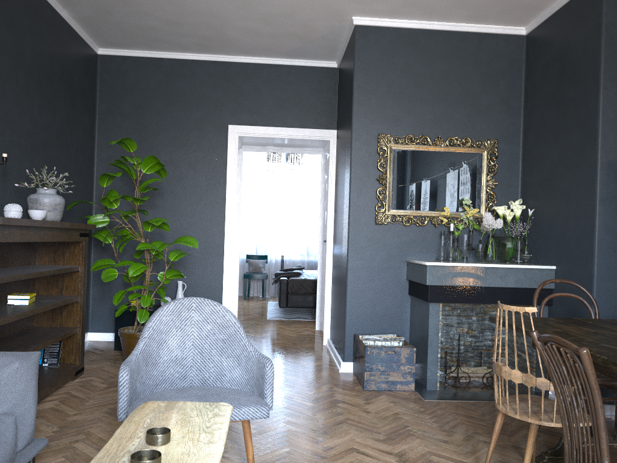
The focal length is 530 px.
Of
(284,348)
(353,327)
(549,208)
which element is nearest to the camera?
(549,208)

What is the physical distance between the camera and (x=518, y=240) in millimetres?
4217

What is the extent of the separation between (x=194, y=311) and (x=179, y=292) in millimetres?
2869

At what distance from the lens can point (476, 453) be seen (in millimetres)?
2840

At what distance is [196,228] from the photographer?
18.3 ft

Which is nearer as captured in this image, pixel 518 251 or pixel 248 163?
pixel 518 251

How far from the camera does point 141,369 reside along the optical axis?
2.31 m

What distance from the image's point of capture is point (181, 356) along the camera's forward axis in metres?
2.48

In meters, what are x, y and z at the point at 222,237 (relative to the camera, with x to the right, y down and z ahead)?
(-0.91, -0.02, 5.60)

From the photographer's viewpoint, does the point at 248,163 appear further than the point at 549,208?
Yes

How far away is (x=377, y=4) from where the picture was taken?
168 inches

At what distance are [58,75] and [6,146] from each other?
111cm

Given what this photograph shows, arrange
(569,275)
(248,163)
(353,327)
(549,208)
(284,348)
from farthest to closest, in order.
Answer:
(248,163) → (284,348) → (353,327) → (549,208) → (569,275)

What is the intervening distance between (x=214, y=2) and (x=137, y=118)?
67.2 inches

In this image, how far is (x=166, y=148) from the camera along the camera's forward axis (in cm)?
556

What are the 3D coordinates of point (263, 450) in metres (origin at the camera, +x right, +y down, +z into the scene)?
(-0.24, 1.10, 2.79)

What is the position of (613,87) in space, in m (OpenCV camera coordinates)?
(2.03, -1.01, 3.55)

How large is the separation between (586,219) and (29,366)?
3.44 metres

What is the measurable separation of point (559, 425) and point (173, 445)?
64.6 inches

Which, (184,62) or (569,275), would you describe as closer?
(569,275)

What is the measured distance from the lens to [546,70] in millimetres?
4278

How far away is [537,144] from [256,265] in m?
6.27

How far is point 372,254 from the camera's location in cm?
456
